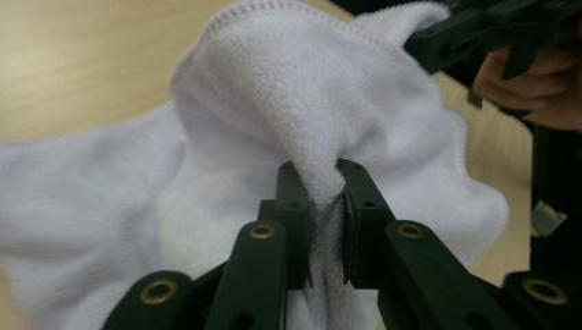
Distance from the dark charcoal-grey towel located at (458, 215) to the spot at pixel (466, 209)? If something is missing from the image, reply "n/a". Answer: n/a
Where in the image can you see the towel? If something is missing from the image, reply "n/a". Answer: (302, 117)
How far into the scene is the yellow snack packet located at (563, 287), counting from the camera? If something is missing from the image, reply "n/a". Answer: n/a
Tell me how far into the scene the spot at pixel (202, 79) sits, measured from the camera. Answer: Estimated at 10.1 cm.
